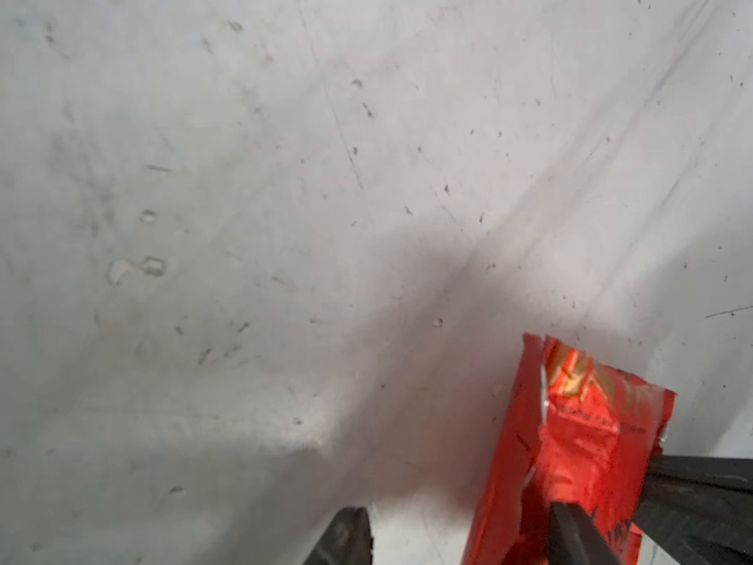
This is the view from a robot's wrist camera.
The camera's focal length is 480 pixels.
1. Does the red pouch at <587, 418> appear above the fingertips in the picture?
yes
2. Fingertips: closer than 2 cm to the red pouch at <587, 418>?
no
